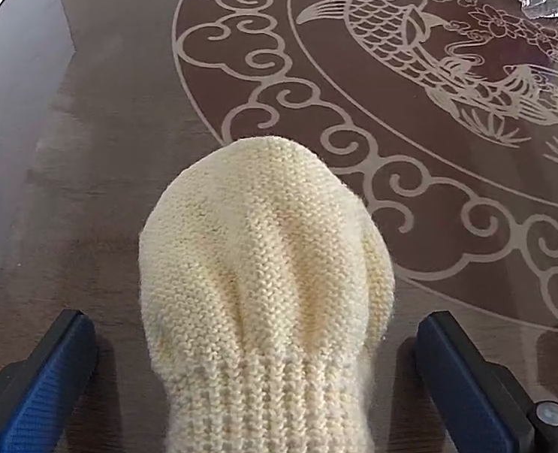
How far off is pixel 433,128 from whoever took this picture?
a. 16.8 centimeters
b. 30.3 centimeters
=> a. 16.8 centimeters
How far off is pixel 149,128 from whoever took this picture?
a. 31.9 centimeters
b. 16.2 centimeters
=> b. 16.2 centimeters
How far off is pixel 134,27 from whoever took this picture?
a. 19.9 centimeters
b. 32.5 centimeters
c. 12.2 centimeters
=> a. 19.9 centimeters
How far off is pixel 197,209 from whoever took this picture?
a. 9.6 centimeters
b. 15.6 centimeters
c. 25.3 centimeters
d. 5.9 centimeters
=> a. 9.6 centimeters
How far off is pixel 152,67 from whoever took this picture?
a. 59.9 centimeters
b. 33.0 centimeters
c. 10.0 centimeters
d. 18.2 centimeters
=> d. 18.2 centimeters
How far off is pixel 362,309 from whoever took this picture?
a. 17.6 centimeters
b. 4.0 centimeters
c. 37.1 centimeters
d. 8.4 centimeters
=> d. 8.4 centimeters
